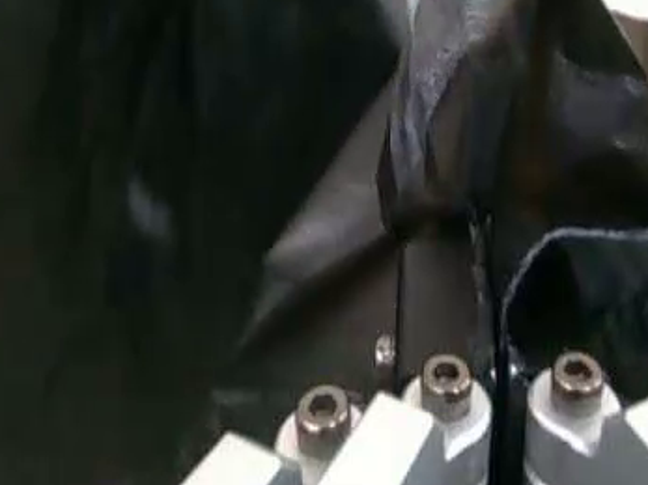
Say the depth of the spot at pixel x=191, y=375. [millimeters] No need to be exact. 466 mm.
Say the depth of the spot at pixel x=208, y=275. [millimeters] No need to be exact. 436 mm.
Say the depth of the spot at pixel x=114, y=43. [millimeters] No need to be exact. 351 mm.
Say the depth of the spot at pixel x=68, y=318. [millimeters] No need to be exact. 393 mm.
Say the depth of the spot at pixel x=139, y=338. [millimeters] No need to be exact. 431 mm.
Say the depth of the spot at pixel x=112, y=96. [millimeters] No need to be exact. 364 mm.
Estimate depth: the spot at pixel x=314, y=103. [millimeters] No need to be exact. 408 mm.
